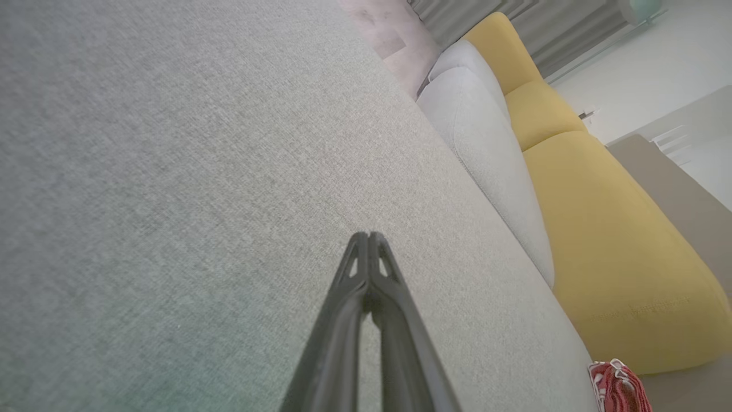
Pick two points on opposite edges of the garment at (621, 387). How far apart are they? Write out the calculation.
Physical size ~ 6.7 cm
Edge pixels: (596, 394), (641, 382)
Apparent size = sqrt((641 - 596)**2 + (394 - 382)**2) = 47 px
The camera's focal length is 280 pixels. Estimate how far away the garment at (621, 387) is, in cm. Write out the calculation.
Distance from the camera = focal length * physical size / apparent size = 280 * 6.7 / 47 = 39.9 cm
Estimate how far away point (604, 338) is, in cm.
72.0
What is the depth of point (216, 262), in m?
0.126
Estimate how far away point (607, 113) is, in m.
1.844
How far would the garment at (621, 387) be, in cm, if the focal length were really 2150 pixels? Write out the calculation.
Distance from the camera = focal length * physical size / apparent size = 2150 * 6.7 / 47 = 306.5 cm
